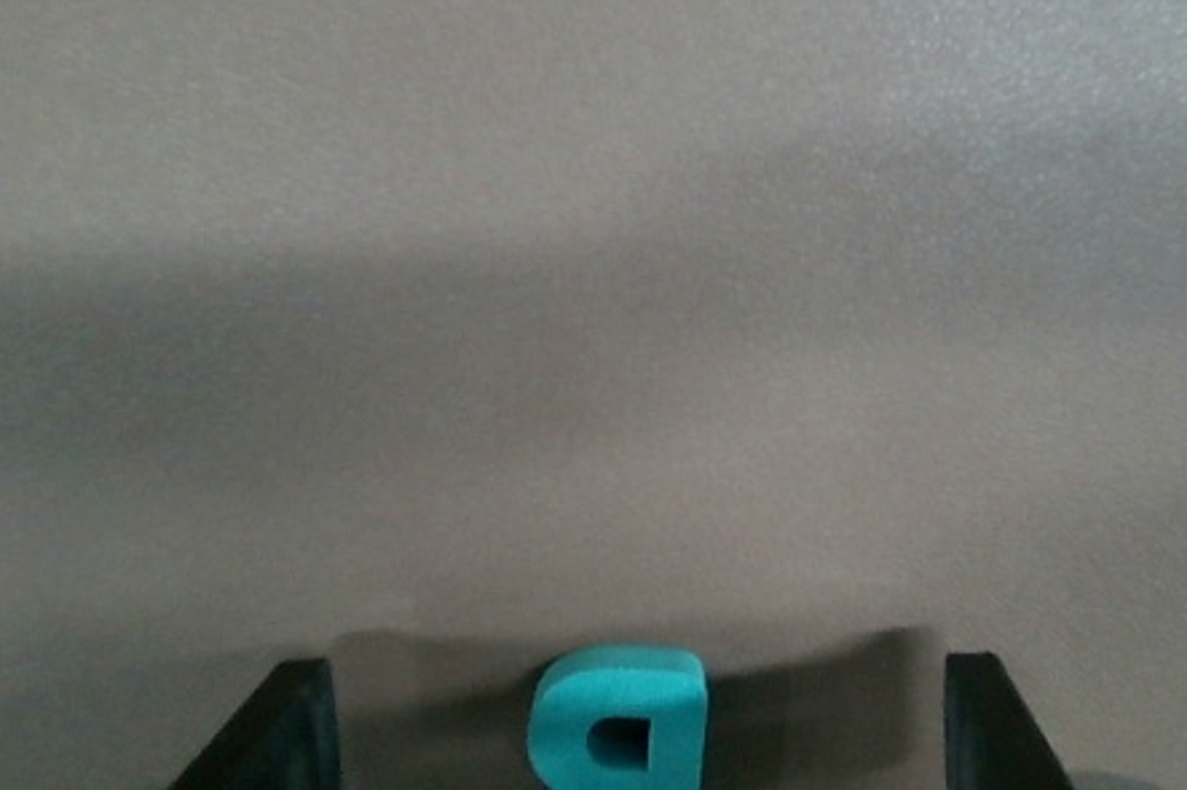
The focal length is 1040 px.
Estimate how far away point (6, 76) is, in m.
0.143
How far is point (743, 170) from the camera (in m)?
0.147
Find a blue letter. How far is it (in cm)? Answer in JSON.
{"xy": [617, 711], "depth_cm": 14.5}
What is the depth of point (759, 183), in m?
0.147
